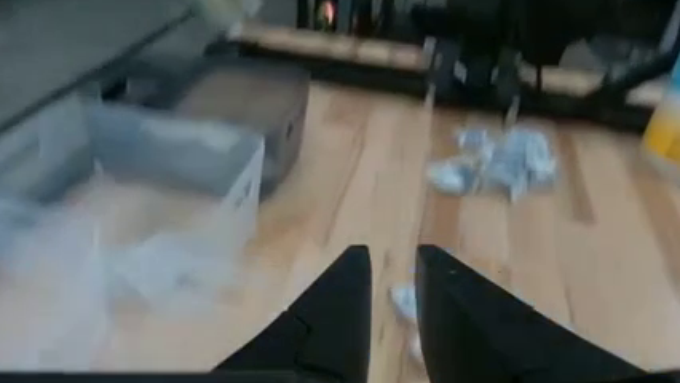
Pixel (610, 249) has a depth from the camera of 18.3 inches.
Comparing pixel (492, 3) and pixel (674, 308), the smaller distance from the camera belongs to pixel (674, 308).
In camera coordinates, pixel (616, 27) has a depth of 84.3 inches.
